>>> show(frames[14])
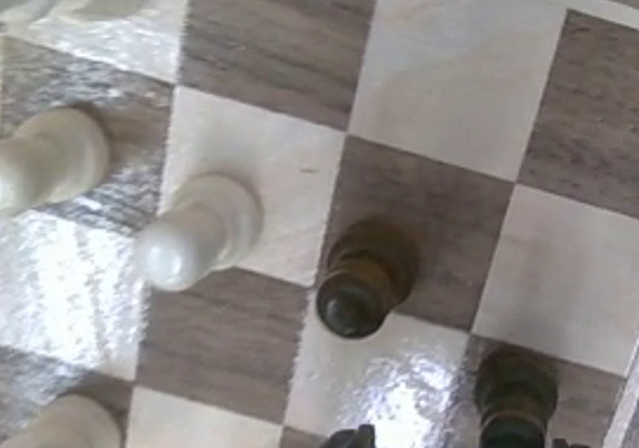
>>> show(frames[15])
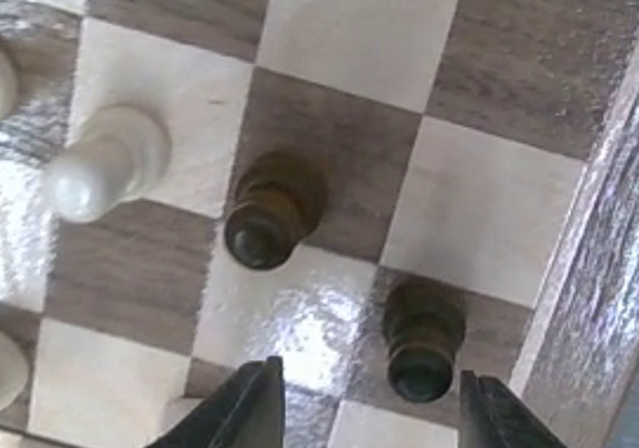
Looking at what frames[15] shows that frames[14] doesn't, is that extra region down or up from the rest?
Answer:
Down
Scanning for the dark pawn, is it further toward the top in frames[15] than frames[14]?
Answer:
Yes
